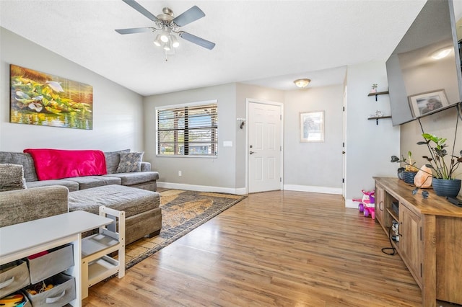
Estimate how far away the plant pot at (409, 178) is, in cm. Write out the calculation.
Edges: (401, 174), (416, 174)
True size ≈ 15.7 cm
Size in pixels = 416 - 401 = 15 px
Focal length ≈ 200 px
Distance = focal length × true size / size in pixels = 200 × 15.7 / 15 = 209.3 cm
